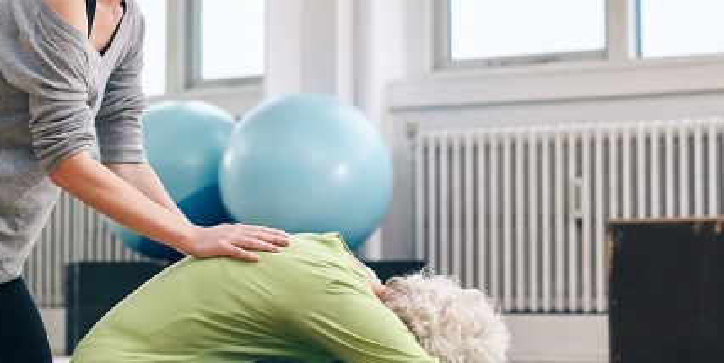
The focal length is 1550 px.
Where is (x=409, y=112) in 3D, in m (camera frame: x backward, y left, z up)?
(-5.92, -0.18, 0.26)

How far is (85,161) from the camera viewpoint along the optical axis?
226 cm

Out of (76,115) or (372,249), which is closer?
(76,115)

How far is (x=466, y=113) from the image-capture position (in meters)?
5.83

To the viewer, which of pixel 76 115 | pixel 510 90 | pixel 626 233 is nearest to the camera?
pixel 76 115

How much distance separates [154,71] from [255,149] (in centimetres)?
120

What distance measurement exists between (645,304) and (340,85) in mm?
1565

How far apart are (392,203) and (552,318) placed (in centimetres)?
78

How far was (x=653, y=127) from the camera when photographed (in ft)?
17.5

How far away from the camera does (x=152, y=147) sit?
4.99 m

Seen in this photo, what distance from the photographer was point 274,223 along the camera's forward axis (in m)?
4.75

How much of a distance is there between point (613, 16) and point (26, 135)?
145 inches

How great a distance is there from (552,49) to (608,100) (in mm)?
463

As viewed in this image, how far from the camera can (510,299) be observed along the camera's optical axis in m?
5.61

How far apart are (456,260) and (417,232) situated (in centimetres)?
19

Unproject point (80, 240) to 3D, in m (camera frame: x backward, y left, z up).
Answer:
(-5.77, 1.04, -0.22)

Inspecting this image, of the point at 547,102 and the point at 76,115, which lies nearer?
the point at 76,115

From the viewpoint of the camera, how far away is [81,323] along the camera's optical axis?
5307 mm

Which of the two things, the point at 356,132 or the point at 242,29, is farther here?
the point at 242,29

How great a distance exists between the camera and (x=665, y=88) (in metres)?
5.40

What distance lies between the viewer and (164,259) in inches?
204

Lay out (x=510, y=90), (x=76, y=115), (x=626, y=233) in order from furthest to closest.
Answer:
(x=510, y=90) → (x=626, y=233) → (x=76, y=115)

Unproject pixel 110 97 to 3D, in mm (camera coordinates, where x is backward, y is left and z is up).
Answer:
(-2562, 413, 139)
